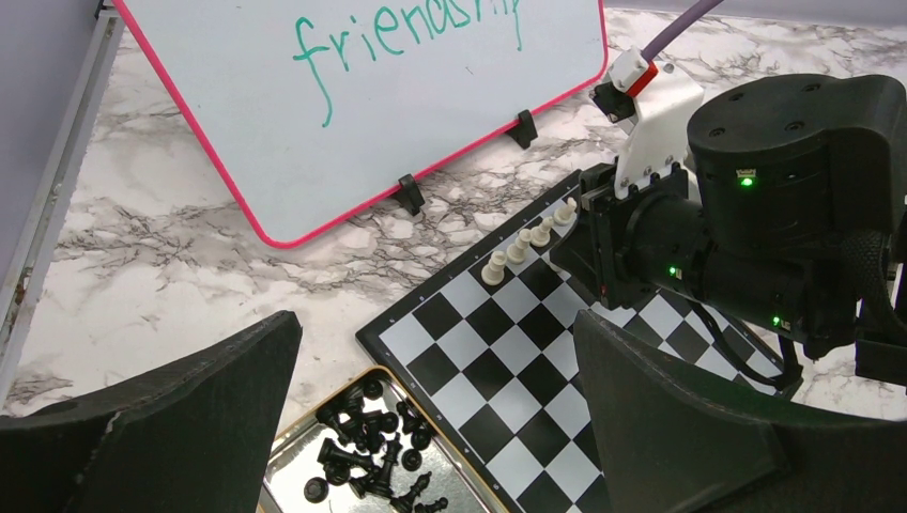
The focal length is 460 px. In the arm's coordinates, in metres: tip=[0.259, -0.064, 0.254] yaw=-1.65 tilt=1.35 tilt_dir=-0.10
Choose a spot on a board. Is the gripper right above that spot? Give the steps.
Board: at (335, 95)
Where the gripper would land: (406, 425)
Gap right in the image: about -0.073 m
Gap up in the image: about 0.238 m
Image right, in the arm's axes = (cos(yaw), sin(yaw)) = (cos(-1.65), sin(-1.65)) = (-0.079, -0.997)
Image up, in the arm's axes = (-sin(yaw), cos(yaw)) = (0.997, -0.079)
Move = gap right * image right + gap up * image up = -0.073 * (-0.079, -0.997) + 0.238 * (0.997, -0.079) = (0.243, 0.054) m
Goal = tip + move = (0.259, -0.064) + (0.243, 0.054) = (0.502, -0.010) m
Length of the move = sqrt(0.243^2 + 0.054^2) = 0.249 m
Lined up (within 0.02 m)? 0.249 >= 0.02, so no
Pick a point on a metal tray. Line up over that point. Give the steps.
Metal tray: at (294, 465)
Where the gripper would land: (406, 425)
Gap right in the image: about -0.081 m
Gap up in the image: about -0.029 m
Image right, in the arm's axes = (cos(yaw), sin(yaw)) = (cos(-1.65), sin(-1.65)) = (-0.079, -0.997)
Image up, in the arm's axes = (-sin(yaw), cos(yaw)) = (0.997, -0.079)
Move = gap right * image right + gap up * image up = -0.081 * (-0.079, -0.997) + (-0.029) * (0.997, -0.079) = (-0.023, 0.083) m
Goal = tip + move = (0.259, -0.064) + (-0.023, 0.083) = (0.236, 0.019) m
Length of the move = sqrt((-0.023)^2 + 0.083^2) = 0.086 m
Lined up to begin with (within 0.02 m)? 0.086 >= 0.02, so no
